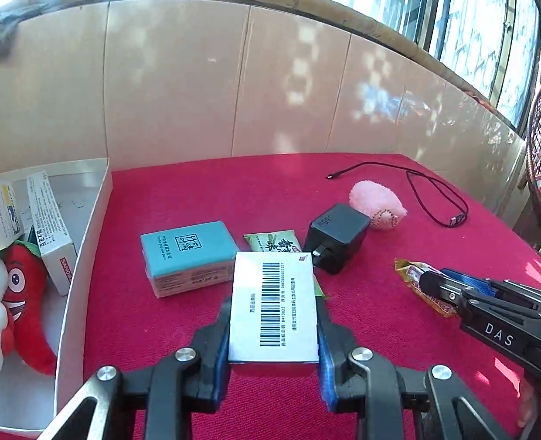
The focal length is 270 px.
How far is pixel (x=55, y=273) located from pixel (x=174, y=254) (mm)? 99 millimetres
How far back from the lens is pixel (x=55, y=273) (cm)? 15.1 centimetres
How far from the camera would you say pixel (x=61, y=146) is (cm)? 28.3 centimetres
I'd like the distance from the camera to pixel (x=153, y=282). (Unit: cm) 17.7 centimetres
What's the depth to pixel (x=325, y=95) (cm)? 44.3 centimetres
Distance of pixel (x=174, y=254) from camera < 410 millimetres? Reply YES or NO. YES
